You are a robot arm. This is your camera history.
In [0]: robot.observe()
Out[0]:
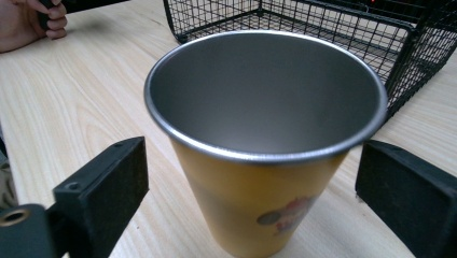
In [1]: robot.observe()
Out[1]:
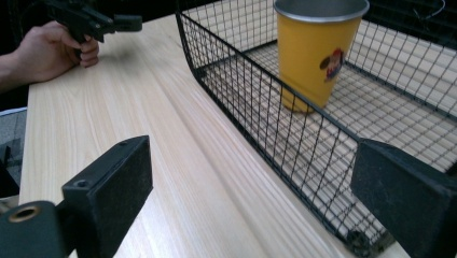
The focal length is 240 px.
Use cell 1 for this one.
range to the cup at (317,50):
21.5 centimeters
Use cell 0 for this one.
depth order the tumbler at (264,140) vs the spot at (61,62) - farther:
the spot at (61,62)
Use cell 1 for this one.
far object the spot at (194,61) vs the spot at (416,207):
the spot at (194,61)
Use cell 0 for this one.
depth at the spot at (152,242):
15.4 centimeters
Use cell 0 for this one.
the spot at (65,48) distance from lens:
37.0 centimeters
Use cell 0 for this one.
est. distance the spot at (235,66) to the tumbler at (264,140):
5.1 centimeters
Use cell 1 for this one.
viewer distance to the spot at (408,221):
7.0 centimeters
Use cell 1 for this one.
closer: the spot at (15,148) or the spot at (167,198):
the spot at (167,198)
